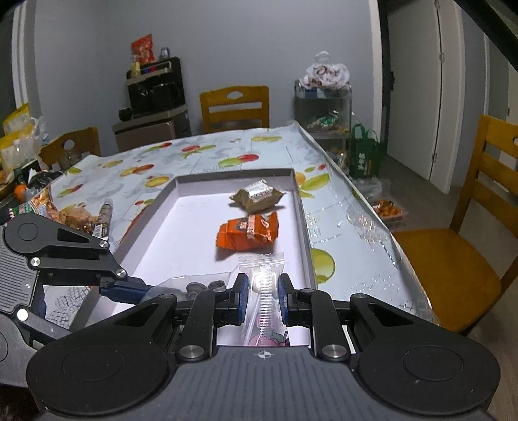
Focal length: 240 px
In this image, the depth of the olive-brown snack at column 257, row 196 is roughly 31 cm.
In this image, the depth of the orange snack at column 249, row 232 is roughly 25 cm.
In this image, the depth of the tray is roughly 30 cm.
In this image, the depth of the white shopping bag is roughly 117 cm.
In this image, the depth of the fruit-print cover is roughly 58 cm.
